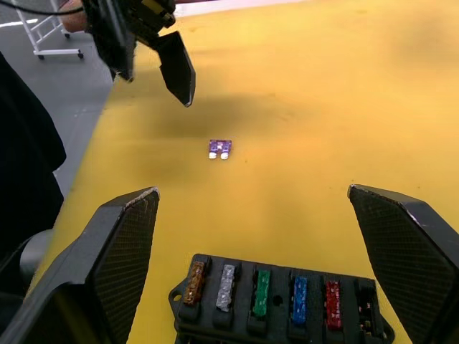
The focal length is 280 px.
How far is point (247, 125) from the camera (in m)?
0.265
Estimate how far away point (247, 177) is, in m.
0.222
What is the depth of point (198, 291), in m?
0.124
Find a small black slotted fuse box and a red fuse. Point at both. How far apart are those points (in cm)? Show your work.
Small black slotted fuse box: at (233, 301), depth ≈ 12.3 cm
Red fuse: at (332, 286), depth ≈ 12.5 cm
Difference in the image plane ≈ 4.5 cm
Depth difference = 12.5 - 12.3 = 0.2 cm
Distance = sqrt(difference in the image plane^2 + depth difference^2) = sqrt(4.5^2 + 0.2^2) = 4.5 cm
